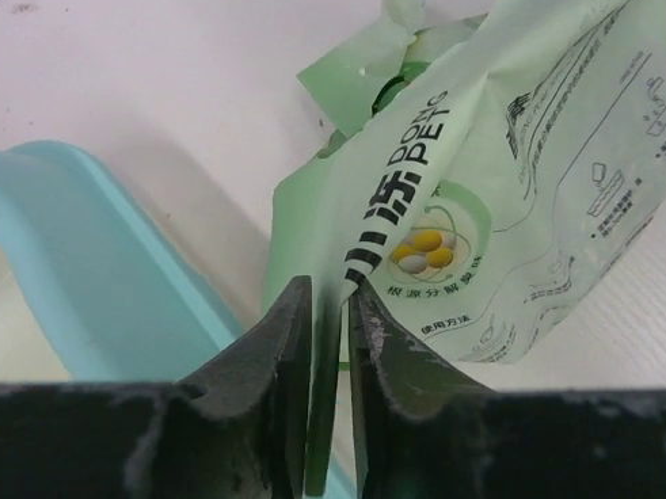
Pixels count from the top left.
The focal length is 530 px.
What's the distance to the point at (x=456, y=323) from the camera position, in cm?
Maybe 18.0 cm.
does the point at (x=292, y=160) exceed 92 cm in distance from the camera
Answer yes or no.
no
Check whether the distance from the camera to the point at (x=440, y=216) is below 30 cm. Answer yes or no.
yes
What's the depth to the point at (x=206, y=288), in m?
About 0.296 m from the camera.
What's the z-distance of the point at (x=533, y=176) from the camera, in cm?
Maybe 17.7 cm.
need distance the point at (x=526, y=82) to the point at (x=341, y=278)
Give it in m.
~0.086 m
